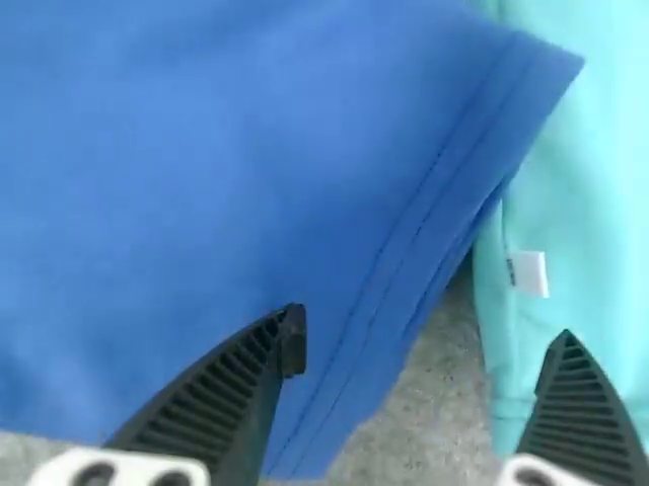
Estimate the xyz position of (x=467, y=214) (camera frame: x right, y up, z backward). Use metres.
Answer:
(0.038, 0.008, -0.130)

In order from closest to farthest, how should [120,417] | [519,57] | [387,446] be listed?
[519,57], [120,417], [387,446]

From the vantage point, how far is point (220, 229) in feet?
0.441

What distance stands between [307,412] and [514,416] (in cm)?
6.8

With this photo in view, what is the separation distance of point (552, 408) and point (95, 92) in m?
0.133

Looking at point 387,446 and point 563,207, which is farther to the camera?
point 387,446

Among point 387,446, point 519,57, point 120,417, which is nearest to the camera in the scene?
point 519,57

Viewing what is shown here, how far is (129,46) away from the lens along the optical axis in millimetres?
120

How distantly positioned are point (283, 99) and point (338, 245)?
0.146 ft

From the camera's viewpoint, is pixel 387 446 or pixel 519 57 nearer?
pixel 519 57

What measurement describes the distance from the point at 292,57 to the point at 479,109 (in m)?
0.052

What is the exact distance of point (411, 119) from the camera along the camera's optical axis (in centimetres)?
12.6

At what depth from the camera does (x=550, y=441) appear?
0.082 m

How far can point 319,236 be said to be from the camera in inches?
5.39

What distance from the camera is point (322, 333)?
14.6 centimetres

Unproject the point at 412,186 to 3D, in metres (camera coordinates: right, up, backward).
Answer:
(0.023, 0.016, -0.132)

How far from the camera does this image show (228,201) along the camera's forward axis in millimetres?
133

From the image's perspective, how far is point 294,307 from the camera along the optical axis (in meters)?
0.123

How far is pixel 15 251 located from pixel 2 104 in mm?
41

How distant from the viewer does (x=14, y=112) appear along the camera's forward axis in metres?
0.122

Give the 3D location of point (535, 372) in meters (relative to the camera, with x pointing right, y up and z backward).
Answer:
(0.062, -0.040, -0.141)

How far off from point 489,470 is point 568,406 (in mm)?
112

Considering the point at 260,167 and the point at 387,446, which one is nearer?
the point at 260,167
